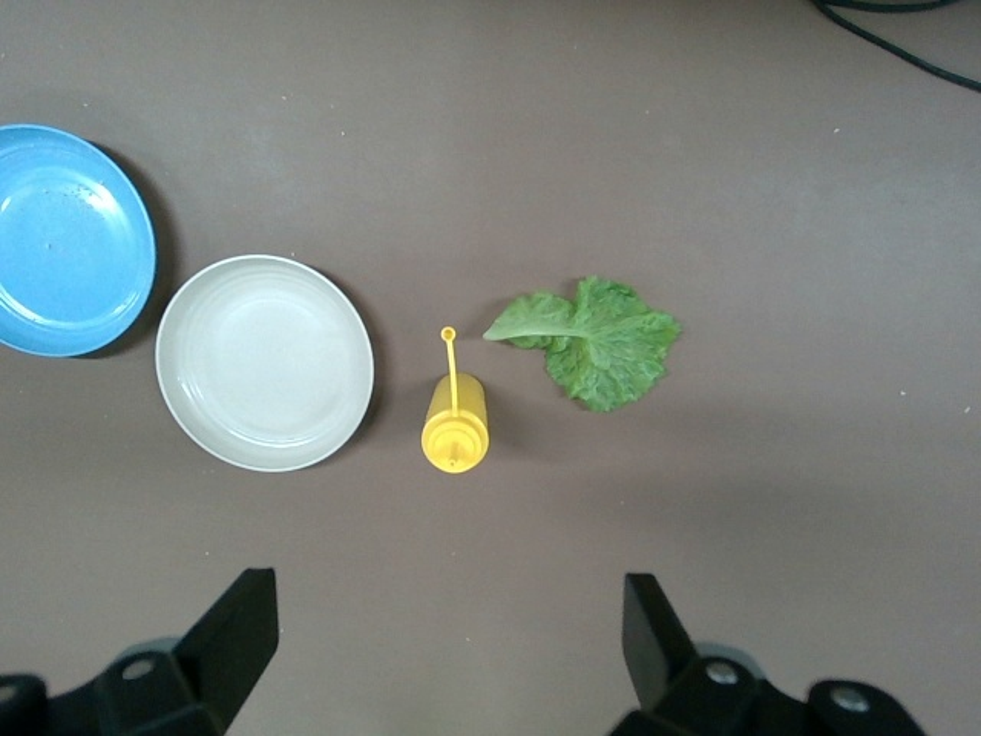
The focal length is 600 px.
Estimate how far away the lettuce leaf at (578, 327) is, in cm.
56.0
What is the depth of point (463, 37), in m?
0.502
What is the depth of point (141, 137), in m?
0.520
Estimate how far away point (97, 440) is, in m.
0.573
